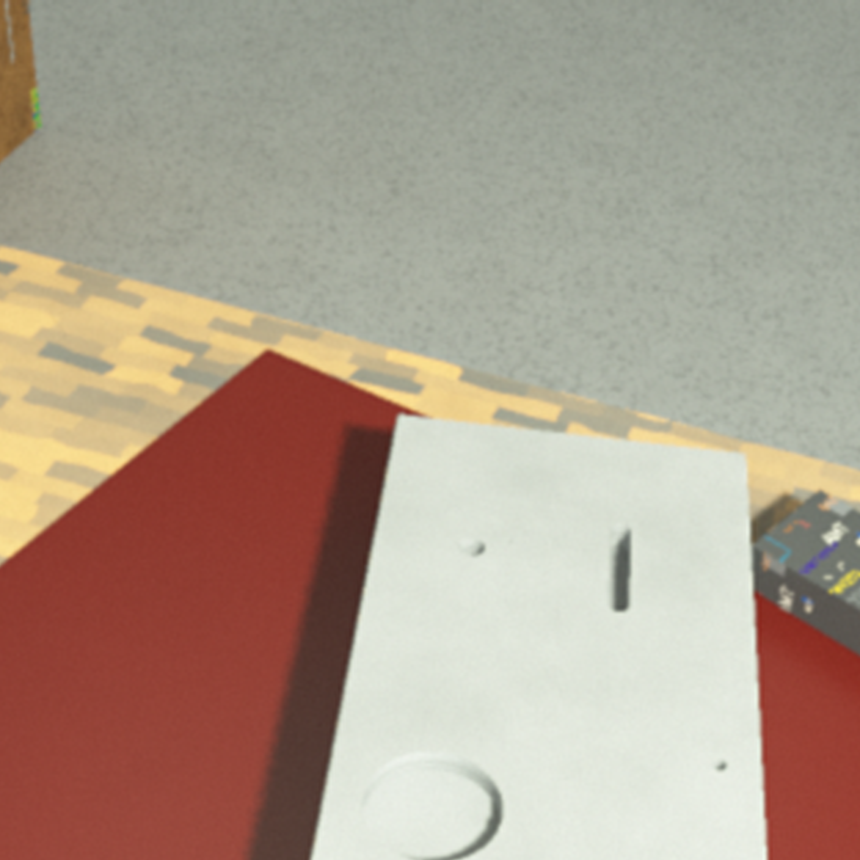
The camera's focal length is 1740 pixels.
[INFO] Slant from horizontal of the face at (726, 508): 0 deg
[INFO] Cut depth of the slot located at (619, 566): 1 centimeter
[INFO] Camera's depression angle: 38 deg
